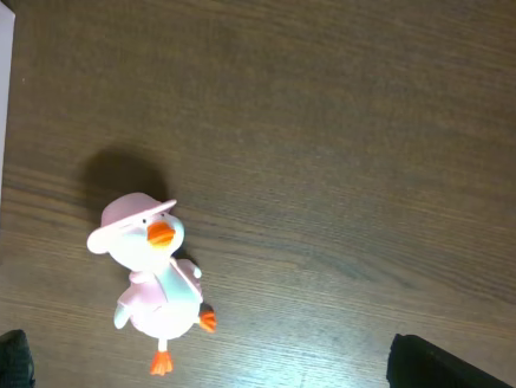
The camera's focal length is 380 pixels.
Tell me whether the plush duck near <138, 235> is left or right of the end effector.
My answer: left.
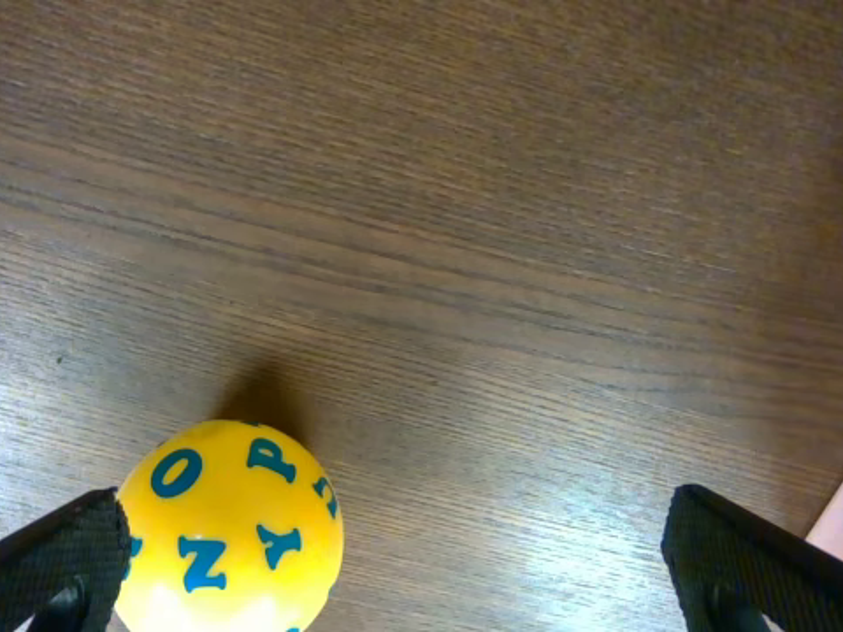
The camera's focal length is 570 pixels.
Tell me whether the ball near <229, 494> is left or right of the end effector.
My answer: left.
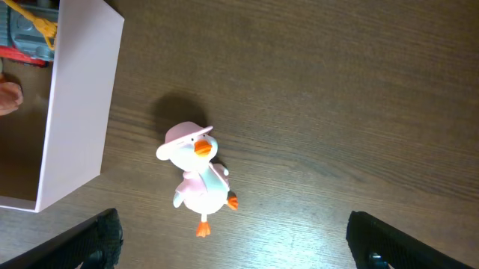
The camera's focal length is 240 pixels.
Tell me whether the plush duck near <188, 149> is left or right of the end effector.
My answer: left.
